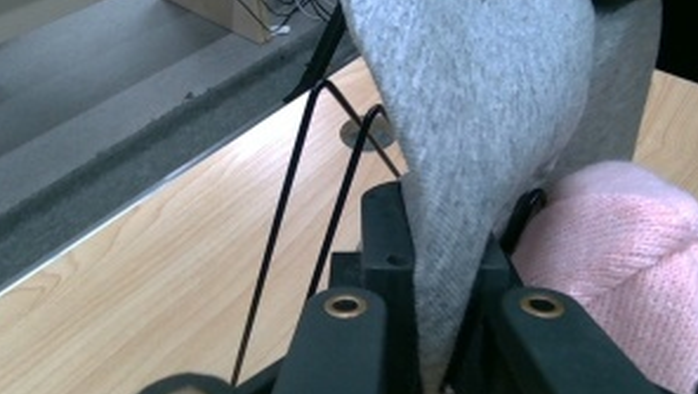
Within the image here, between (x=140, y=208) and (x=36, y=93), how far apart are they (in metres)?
1.393

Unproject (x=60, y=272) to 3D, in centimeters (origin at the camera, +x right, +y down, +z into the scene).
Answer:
(-20.1, 5.3, 36.0)

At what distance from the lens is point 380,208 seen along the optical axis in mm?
107

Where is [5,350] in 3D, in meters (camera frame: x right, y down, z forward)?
(-0.213, 0.095, 0.321)

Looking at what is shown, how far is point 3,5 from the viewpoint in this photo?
1.093 m

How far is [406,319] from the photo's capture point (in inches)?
3.27

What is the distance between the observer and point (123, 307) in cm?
33.8

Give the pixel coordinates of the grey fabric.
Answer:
(475,90)

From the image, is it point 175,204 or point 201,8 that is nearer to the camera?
point 175,204

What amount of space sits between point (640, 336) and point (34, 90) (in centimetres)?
177.2

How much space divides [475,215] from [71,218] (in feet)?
4.215

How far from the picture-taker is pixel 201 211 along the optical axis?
1.288 feet

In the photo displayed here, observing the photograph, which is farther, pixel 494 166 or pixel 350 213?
pixel 350 213

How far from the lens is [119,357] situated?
314 millimetres

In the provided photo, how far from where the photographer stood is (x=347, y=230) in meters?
0.375

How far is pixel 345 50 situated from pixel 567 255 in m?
1.584

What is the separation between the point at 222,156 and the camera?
0.433 meters

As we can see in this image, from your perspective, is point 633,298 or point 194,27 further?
point 194,27
